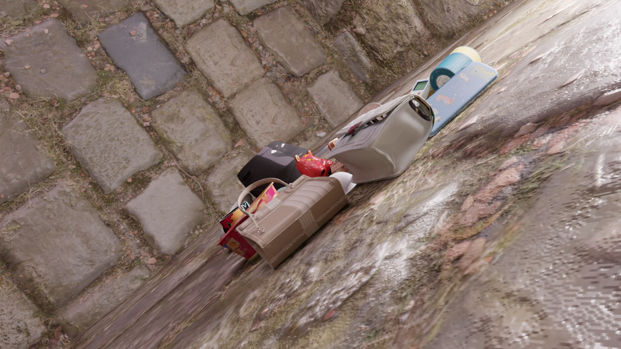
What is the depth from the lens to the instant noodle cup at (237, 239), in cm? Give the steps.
Edge pixels: (273, 183), (236, 253)
Actual span parallel to the image plane ≈ 17.0 cm
Span in pixels = √((273 - 236)² + (253 - 183)²) = 79 px
Focal length ≈ 450 px
Distance = focal length × actual span / span in pixels = 450 × 17.0 / 79 = 96.8 cm
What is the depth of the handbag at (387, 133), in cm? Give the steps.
Edge pixels: (348, 171), (429, 105)
Actual span parallel to the image plane ≈ 19.0 cm
Span in pixels = √((429 - 348)² + (171 - 105)²) = 104 px
Distance = focal length × actual span / span in pixels = 450 × 19.0 / 104 = 82.2 cm
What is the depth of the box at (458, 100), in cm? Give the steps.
Edge pixels: (429, 134), (497, 73)
Actual span parallel to the image plane ≈ 17.8 cm
Span in pixels = √((497 - 429)² + (134 - 73)²) = 91 px
Distance = focal length × actual span / span in pixels = 450 × 17.8 / 91 = 88.0 cm
